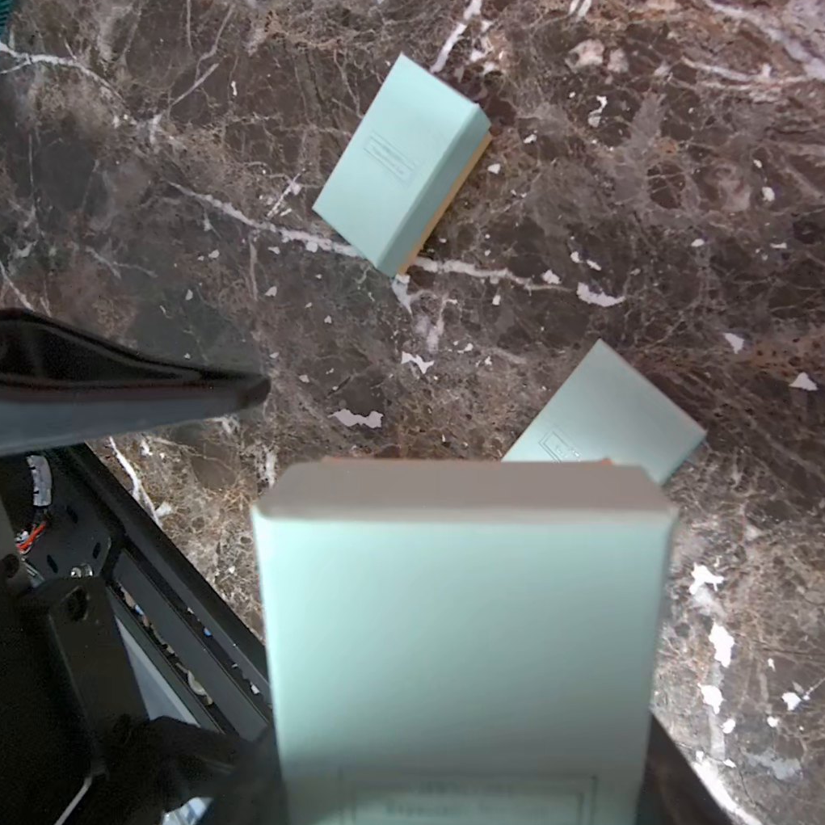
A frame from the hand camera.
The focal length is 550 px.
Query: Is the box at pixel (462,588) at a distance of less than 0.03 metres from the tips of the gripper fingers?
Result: No.
